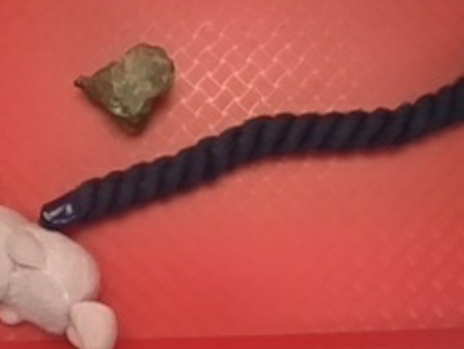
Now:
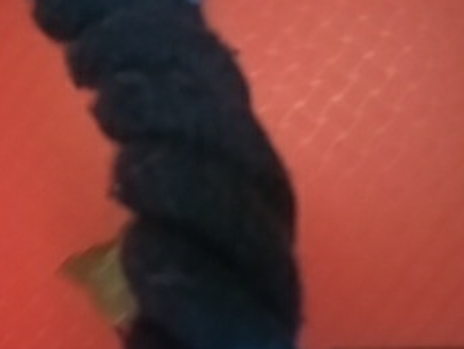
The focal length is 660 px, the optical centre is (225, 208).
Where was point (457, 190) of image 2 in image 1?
[361, 71]
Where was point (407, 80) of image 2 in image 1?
out of view
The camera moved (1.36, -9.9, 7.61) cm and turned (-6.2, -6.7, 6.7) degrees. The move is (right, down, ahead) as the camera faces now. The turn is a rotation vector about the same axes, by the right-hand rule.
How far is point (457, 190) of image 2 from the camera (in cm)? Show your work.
Match in image 1: (361, 71)
Lens distortion: small
Corrected for the turn = (361, 71) rotated by (6.2, 6.7, -6.7) degrees = (427, -32)
Disparity in y = -32 − 190 = -222 px
Pixels from centre = -32 − 208 = -240 px
Depth = (focal length × move down − pixels from centre × move ahead) / disparity = (660 × (-9.9) − (-240) × 7.61) / (-222) = (-6534 − (-1826.4)) / (-222) = -4707.6 / (-222) = 21.2 cm
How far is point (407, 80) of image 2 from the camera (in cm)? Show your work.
Match in image 1: out of view, so can't triangulate
Depth by eye ≈ 21.0 cm
